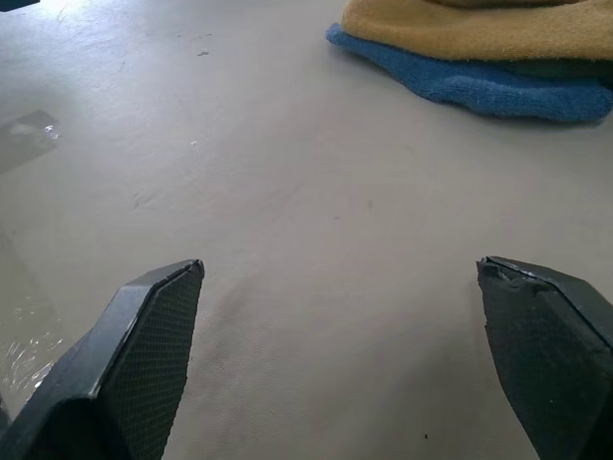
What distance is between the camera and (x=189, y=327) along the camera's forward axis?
91 mm

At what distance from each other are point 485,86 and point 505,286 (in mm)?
124

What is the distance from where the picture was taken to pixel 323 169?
16.7 centimetres

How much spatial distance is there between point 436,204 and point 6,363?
15.1 centimetres

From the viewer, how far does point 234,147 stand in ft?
0.605

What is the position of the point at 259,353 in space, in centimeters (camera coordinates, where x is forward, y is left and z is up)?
(11.2, 1.3, -3.6)

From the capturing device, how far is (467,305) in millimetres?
110

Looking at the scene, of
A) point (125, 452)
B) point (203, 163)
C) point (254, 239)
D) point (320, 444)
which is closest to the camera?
point (125, 452)

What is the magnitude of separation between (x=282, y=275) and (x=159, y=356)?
0.063 meters

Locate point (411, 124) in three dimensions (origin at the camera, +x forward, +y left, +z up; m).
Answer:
(0.185, -0.049, 0.050)

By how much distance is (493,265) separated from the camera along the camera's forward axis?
0.091 metres

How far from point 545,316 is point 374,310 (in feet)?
0.175

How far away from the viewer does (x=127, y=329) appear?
0.064 meters

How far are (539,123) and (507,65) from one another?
0.034 meters

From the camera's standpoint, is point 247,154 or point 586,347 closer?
point 586,347

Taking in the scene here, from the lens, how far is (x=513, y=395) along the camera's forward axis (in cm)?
7.8

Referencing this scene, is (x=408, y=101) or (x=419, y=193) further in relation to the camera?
(x=408, y=101)

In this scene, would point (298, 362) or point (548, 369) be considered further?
point (298, 362)

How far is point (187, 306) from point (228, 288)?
0.127ft

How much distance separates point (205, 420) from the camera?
3.94 inches

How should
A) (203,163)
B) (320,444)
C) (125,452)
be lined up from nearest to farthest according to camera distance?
1. (125,452)
2. (320,444)
3. (203,163)

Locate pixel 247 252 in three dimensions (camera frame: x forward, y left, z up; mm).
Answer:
(139, 21, -8)

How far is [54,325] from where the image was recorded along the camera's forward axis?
126mm
